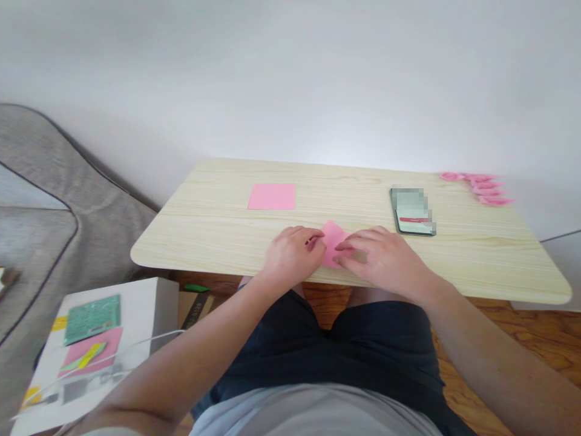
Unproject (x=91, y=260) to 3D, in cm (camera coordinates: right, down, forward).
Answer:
(-61.2, 17.3, 64.5)

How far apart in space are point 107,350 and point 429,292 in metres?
0.74

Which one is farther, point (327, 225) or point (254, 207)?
point (254, 207)

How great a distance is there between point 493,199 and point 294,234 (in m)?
0.49

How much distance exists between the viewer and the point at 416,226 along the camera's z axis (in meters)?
0.37

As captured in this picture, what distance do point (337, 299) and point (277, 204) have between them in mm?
804

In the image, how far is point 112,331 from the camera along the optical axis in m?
0.54

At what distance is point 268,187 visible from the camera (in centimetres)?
46.6

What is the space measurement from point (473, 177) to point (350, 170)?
12.14 inches

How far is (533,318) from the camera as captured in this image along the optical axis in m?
0.85

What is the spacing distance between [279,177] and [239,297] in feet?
1.19

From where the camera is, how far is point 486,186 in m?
0.45

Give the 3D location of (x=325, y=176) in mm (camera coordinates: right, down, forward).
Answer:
(93, -142, 491)

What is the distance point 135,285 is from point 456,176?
99.5 cm

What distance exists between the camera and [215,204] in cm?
44.2

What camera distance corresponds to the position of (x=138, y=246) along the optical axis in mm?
392

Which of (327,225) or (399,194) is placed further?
(399,194)

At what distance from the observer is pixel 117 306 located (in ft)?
1.88

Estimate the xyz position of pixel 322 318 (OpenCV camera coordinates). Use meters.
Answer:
(0.145, 0.586, 0.830)

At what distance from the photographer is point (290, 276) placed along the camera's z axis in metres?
0.27
